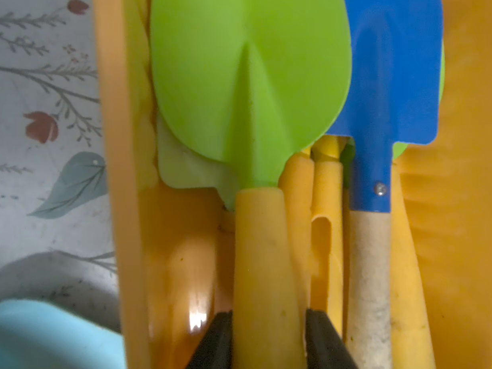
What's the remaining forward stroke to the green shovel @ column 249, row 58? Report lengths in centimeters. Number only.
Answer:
3.5
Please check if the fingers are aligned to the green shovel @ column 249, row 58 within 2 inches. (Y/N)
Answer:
N
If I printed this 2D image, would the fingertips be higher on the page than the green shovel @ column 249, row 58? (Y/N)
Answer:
N
